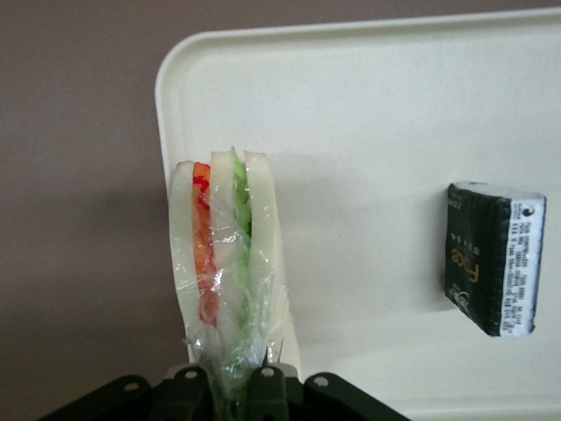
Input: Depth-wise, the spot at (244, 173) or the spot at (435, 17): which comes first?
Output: The spot at (244, 173).
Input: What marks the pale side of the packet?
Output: It has lines of small dark printed text on a white background.
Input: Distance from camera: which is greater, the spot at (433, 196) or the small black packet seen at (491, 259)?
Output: The spot at (433, 196).
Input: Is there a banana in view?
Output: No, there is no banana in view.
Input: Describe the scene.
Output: A black gripper at the bottom of the view is at a sandwich in clear plastic wrap, near the left side of an off-white tray. A small dark packet with printed text lies on the right side of the tray. The surface around the tray is a plain brownish colour.
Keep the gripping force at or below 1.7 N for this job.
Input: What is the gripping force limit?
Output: The gripping force limit is 1.7 N.
